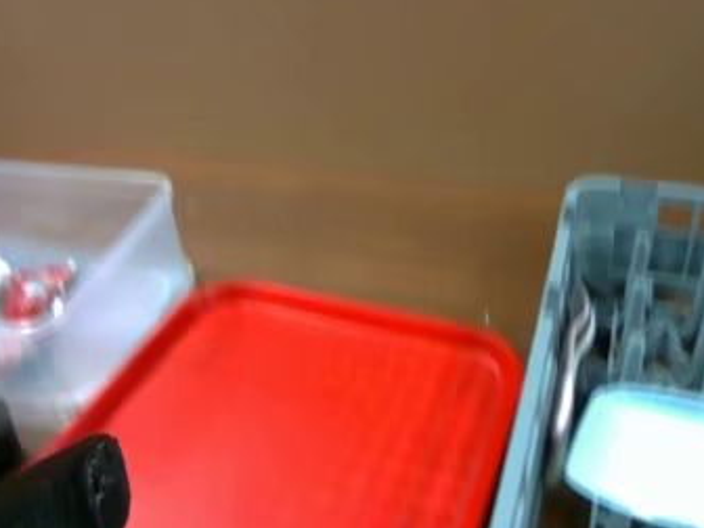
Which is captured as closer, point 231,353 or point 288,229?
point 231,353

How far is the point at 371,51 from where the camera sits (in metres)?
0.65

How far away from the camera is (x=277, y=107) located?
29.08 inches

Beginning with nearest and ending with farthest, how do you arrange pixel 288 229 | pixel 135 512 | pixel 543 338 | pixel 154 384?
pixel 543 338 < pixel 135 512 < pixel 154 384 < pixel 288 229

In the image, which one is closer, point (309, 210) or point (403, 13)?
point (403, 13)

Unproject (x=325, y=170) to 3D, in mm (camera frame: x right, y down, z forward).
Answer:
(-27, -105, 769)

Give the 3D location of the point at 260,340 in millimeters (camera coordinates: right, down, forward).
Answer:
(-72, 61, 576)

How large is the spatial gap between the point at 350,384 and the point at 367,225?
0.20 metres

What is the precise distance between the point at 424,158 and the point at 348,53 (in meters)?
0.13

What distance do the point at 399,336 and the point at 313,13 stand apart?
322 millimetres

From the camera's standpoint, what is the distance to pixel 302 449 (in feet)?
1.60

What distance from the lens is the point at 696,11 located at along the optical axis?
1.697 ft

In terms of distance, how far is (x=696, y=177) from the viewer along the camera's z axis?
610 millimetres

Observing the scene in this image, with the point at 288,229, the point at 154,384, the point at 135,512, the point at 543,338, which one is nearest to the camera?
the point at 543,338

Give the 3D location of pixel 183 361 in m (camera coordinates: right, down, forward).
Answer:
(-0.131, 0.076, 0.570)

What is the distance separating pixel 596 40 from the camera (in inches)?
22.22

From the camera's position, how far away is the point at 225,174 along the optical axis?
0.79 m

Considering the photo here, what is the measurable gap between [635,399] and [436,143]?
404mm

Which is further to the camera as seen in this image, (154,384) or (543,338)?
(154,384)

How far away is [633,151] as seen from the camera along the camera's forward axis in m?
0.62

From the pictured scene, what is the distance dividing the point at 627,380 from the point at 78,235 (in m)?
0.51

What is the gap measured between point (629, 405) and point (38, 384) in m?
0.41

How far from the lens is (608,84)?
58.5 cm
